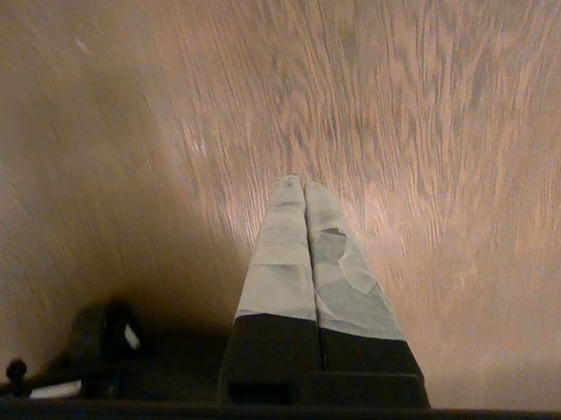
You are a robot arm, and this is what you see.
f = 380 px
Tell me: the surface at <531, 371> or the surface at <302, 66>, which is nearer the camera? The surface at <302, 66>.
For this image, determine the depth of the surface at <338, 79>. About 51.4 cm.
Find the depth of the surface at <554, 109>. About 56.0 cm.
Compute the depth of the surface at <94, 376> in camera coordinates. About 50.4 cm.
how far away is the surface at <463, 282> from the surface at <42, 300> About 75.7 cm.
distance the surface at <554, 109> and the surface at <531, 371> About 57.6 cm.
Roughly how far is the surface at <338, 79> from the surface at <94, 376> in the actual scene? About 52.5 cm.
